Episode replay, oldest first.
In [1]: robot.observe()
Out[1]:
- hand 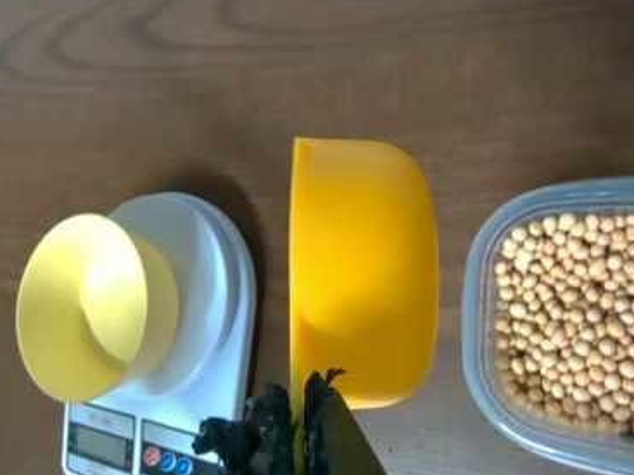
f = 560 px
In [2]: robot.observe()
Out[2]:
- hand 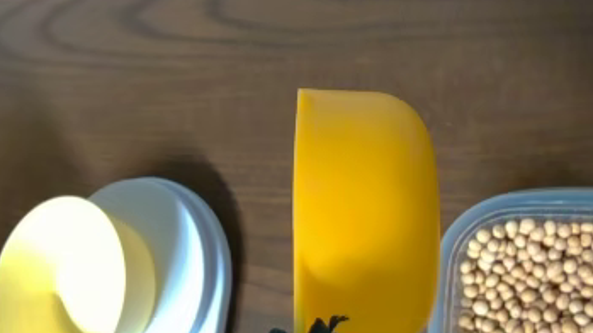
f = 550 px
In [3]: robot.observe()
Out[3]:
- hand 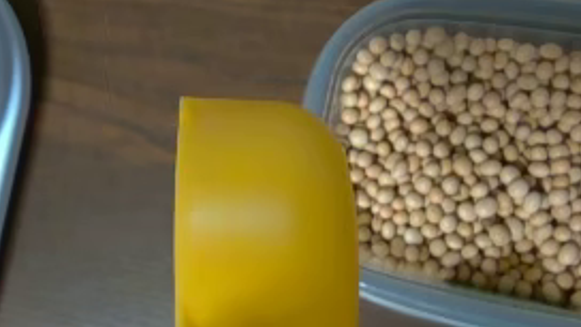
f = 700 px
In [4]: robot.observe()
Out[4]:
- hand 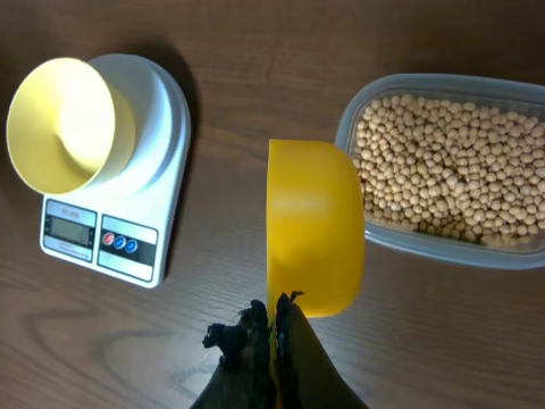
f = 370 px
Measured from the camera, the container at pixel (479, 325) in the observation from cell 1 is 26cm away.
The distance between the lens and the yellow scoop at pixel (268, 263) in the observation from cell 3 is 11cm.
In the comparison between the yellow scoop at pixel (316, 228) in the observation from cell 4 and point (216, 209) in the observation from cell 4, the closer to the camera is the yellow scoop at pixel (316, 228) in the observation from cell 4.
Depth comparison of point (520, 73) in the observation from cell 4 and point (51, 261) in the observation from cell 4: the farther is point (51, 261) in the observation from cell 4.
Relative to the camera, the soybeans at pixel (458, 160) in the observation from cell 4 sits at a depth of 26cm.
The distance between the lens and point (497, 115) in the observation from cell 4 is 25cm.
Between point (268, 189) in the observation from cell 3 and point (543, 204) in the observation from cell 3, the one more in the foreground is point (268, 189) in the observation from cell 3.
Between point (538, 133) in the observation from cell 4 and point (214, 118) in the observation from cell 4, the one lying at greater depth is point (214, 118) in the observation from cell 4.
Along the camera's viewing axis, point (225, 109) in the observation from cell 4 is 36cm out.
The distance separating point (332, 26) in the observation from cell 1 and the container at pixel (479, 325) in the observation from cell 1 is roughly 24cm.
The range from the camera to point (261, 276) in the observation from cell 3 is 11cm.
